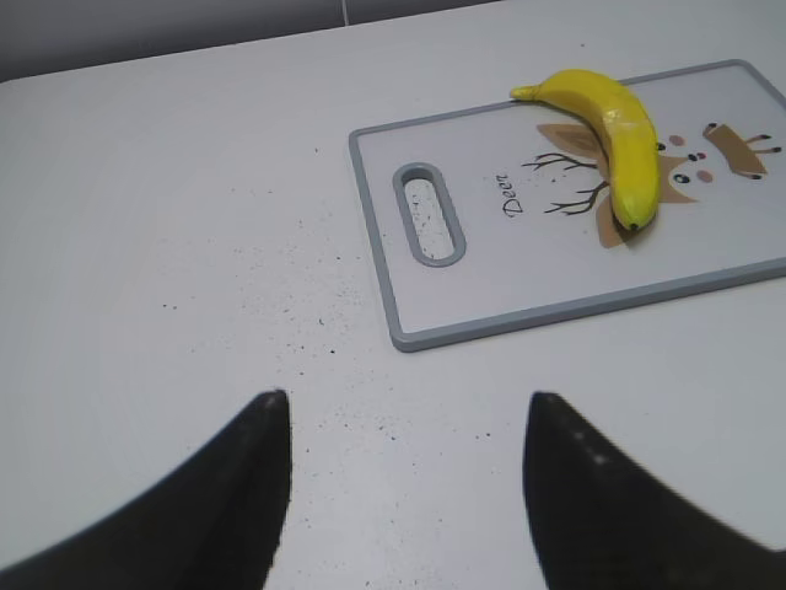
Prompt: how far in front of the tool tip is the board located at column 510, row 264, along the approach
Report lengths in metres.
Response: Approximately 0.290 metres.

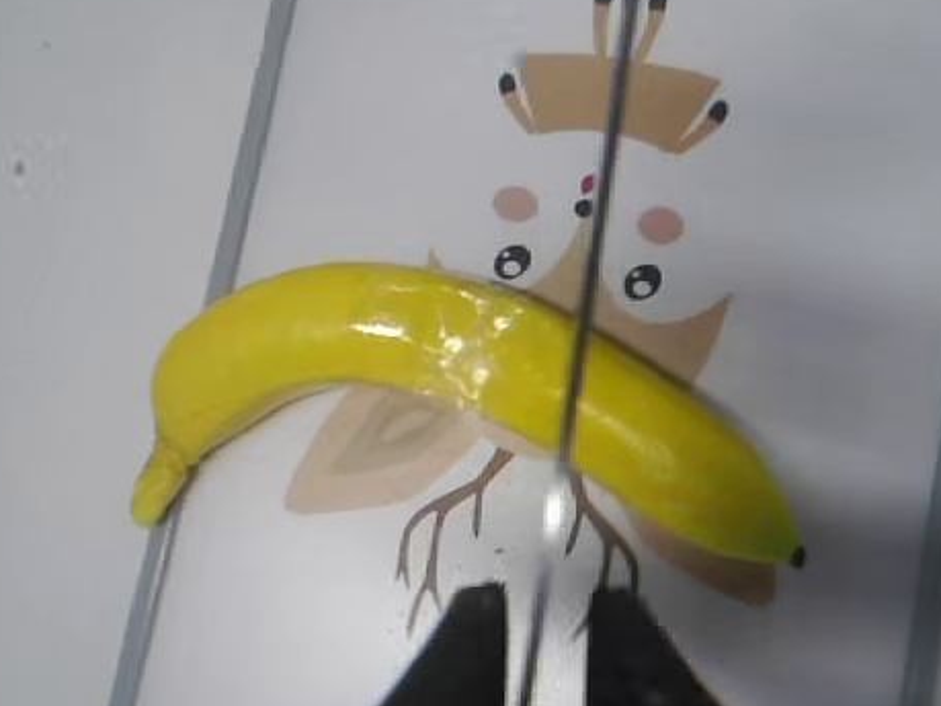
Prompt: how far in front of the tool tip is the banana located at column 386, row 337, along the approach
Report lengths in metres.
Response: Approximately 0.144 metres.

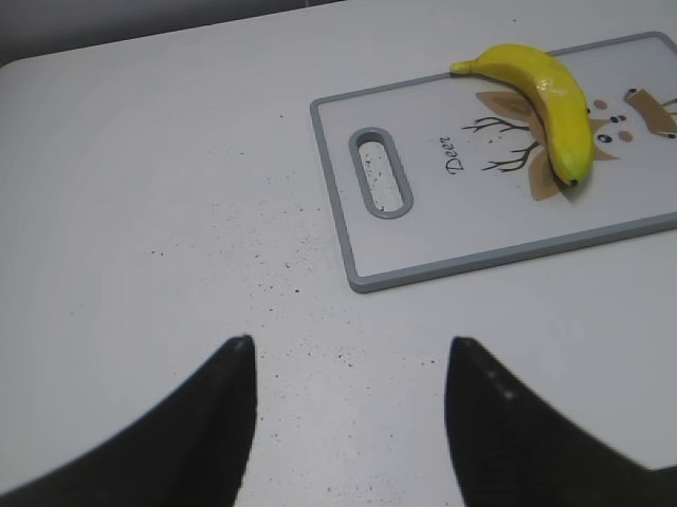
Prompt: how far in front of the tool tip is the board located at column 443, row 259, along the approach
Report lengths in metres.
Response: Approximately 0.255 metres.

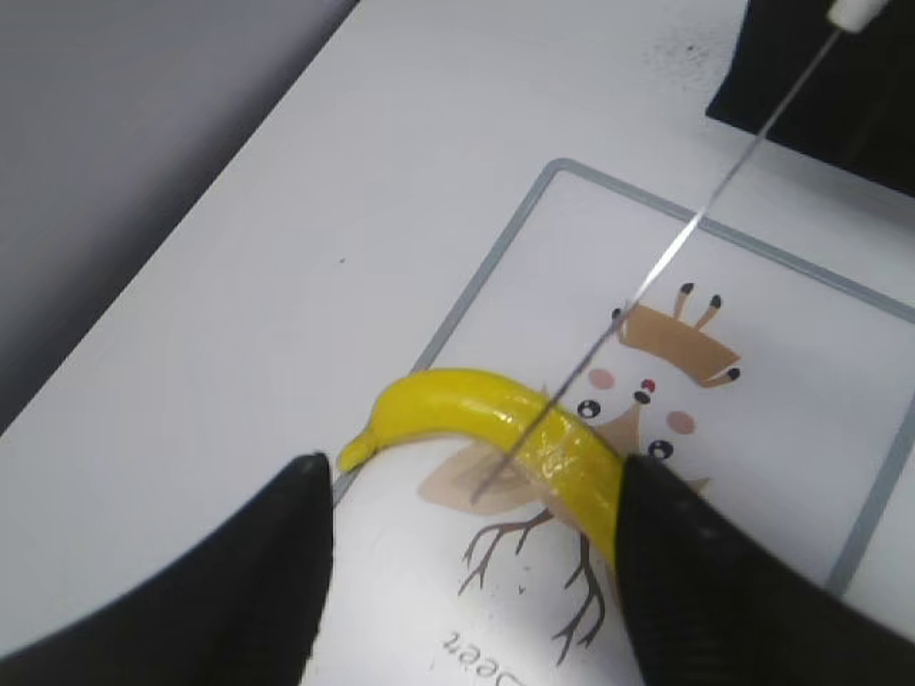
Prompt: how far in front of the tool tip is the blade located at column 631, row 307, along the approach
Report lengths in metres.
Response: Approximately 0.231 metres.

